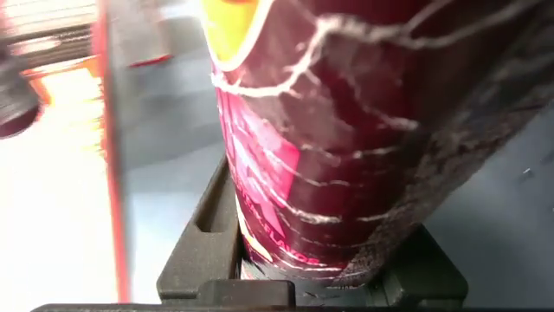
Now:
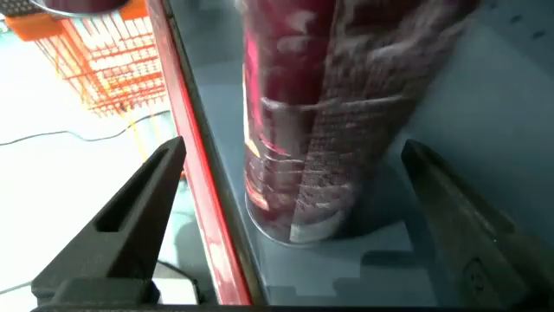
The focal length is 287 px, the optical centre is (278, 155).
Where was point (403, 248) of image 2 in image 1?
out of view
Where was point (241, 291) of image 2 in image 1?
out of view
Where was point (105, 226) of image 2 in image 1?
on the gripper
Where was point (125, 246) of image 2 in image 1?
on the gripper
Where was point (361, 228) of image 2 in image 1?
out of view
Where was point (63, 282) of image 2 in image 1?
on the gripper
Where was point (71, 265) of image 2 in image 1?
on the gripper
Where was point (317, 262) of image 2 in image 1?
out of view
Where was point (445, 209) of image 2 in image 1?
on the gripper
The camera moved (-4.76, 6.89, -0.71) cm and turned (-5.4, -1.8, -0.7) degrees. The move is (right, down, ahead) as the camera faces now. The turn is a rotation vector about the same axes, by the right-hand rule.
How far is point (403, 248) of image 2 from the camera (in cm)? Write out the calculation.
Match in image 1: out of view, so can't triangulate
Depth by eye ≈ 17.9 cm
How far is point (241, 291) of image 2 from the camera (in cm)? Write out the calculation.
Match in image 1: out of view, so can't triangulate
Depth by eye ≈ 16.8 cm
